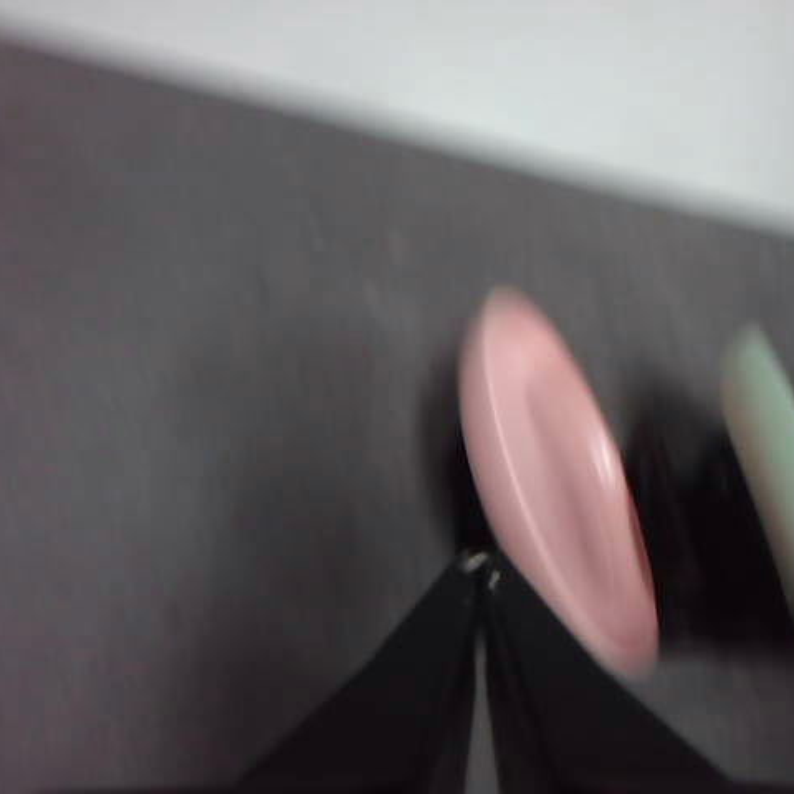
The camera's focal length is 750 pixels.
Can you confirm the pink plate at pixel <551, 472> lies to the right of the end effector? yes
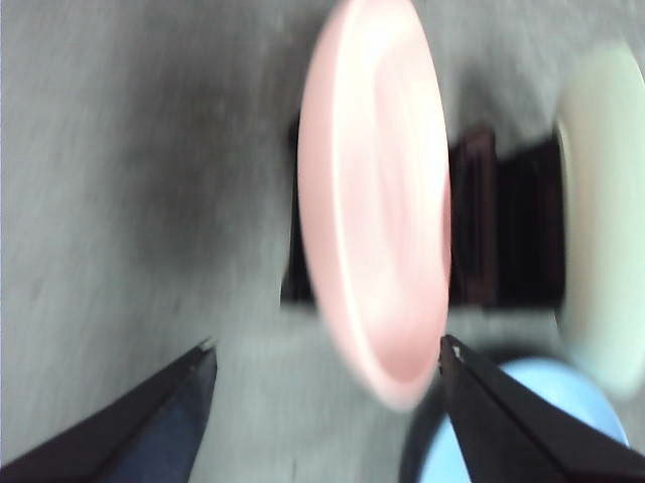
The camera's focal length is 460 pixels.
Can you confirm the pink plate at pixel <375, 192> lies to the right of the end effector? yes
